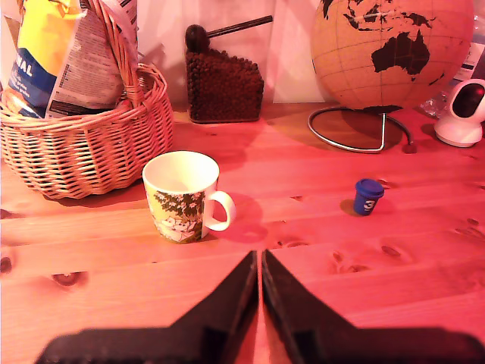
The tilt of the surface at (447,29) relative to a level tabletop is 72°.
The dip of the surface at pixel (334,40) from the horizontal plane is 89°.
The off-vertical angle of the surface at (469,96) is 11°.
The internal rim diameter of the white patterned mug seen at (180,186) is 78 millimeters.
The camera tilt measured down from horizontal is 36°.
